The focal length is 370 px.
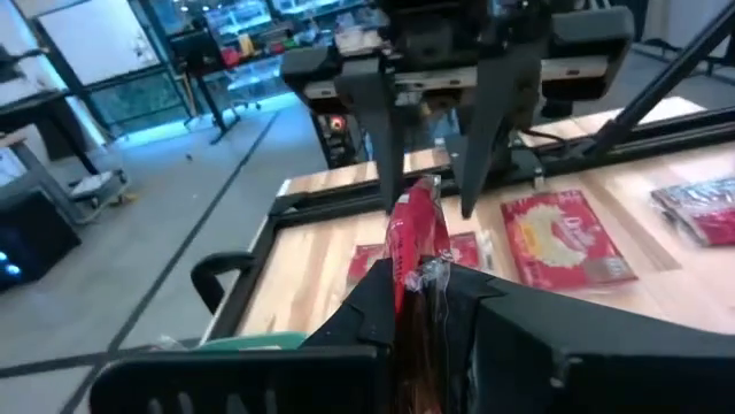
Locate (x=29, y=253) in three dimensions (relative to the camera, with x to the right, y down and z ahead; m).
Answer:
(-2.203, 0.271, 2.372)

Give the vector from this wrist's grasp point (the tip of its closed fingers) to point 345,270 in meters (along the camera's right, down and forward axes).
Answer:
(-0.044, 0.059, 0.384)

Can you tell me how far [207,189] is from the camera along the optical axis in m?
3.07

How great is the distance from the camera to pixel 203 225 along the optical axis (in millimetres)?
2509

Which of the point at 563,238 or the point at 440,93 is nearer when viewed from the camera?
the point at 440,93

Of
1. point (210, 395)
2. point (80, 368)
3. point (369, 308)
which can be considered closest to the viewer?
point (210, 395)

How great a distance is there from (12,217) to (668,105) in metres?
3.24

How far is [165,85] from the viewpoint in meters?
4.01

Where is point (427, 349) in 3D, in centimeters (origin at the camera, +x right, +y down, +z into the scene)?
(1.2, 2.9, 7.9)

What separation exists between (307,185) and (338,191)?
115 mm

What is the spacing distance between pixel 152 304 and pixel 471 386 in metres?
2.19

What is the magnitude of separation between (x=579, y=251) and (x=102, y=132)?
194.23 inches

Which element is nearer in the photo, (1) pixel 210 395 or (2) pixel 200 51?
(1) pixel 210 395

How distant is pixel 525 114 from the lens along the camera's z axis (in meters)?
0.22

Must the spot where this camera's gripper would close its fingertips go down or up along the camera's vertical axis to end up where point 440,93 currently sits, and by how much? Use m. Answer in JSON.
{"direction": "up", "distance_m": 0.094}

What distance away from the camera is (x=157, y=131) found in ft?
14.18

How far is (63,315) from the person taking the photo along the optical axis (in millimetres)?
1991

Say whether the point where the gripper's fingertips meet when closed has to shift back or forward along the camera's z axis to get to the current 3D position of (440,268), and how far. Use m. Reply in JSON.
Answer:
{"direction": "back", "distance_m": 0.024}

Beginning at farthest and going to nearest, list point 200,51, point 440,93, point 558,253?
point 200,51
point 558,253
point 440,93

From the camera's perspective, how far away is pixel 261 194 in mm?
2683

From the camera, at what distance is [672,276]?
36.5cm

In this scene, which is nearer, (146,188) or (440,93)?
(440,93)

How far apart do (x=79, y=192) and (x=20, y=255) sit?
89.0 centimetres

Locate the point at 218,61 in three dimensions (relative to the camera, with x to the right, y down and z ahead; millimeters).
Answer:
(-1444, -1425, 3513)

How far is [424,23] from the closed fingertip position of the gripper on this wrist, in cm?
15.4

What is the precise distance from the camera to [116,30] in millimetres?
3615

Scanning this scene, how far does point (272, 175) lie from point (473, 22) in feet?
9.52
